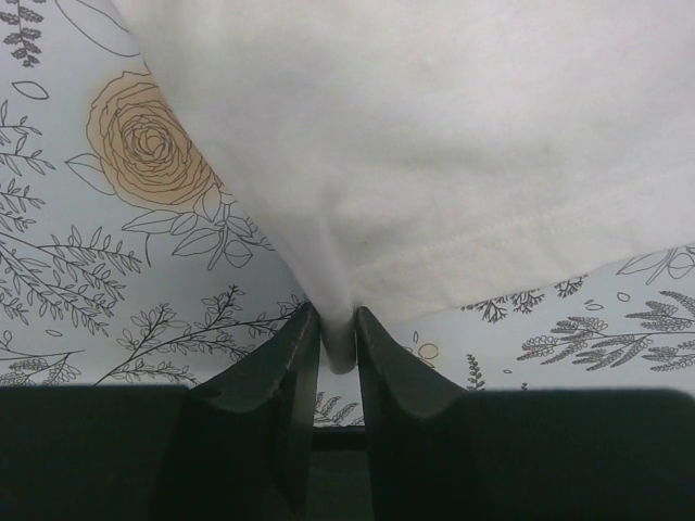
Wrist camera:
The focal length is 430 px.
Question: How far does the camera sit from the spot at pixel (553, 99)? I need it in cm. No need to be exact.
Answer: 12cm

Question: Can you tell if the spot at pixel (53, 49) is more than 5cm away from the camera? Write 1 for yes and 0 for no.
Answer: 1

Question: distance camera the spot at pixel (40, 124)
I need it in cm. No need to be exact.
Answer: 12cm

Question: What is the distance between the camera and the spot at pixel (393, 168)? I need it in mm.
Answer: 126mm

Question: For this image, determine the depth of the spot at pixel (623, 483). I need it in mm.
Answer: 30mm

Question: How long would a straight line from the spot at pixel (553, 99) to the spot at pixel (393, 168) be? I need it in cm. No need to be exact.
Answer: 5cm

